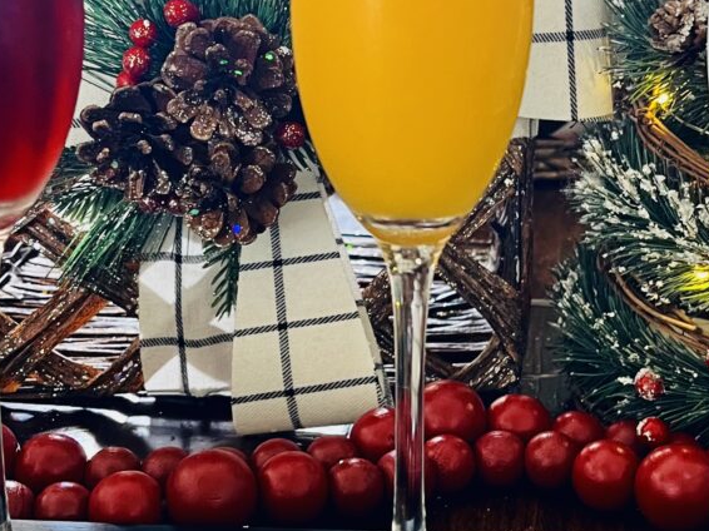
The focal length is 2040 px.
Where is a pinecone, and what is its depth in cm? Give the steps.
Location: (138, 145)
Edge pixels: (114, 92), (168, 209)
Apparent span = √((168 - 114)² + (209 - 92)²) = 129 px
Physical span ≈ 3.7 cm
Distance from the camera = focal length × physical span / apparent span = 2040 × 3.7 / 129 = 58.5 cm
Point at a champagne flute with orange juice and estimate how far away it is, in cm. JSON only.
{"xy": [412, 108], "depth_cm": 45.5}
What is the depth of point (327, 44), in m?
0.46
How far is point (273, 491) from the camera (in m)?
0.56
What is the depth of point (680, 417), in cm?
61.1
